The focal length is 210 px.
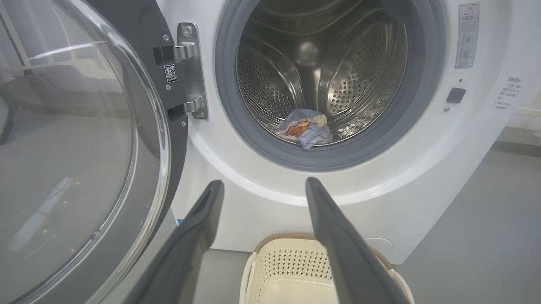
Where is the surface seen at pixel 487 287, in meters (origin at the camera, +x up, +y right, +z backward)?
(-0.355, 0.552, -0.484)

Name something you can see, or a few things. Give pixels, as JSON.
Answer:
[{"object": "washing machine door", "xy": [84, 148]}]

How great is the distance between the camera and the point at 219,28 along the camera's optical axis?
0.885 feet

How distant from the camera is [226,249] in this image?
52.6cm

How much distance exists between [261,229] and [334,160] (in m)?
0.231

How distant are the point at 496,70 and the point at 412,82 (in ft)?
0.334

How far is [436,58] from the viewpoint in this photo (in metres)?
0.271

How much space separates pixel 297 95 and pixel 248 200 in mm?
385

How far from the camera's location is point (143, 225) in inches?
7.39

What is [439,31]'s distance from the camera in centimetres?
25.4

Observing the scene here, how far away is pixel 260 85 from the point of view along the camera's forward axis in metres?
0.611

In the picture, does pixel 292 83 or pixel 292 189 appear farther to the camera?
pixel 292 83

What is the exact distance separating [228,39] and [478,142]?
41.7 centimetres

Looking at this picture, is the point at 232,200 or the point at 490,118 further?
the point at 232,200

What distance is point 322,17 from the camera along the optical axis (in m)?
0.522

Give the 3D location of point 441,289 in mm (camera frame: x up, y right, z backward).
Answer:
(-348, 421, -484)

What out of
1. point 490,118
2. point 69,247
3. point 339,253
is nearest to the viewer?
point 339,253

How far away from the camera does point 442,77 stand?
287 mm
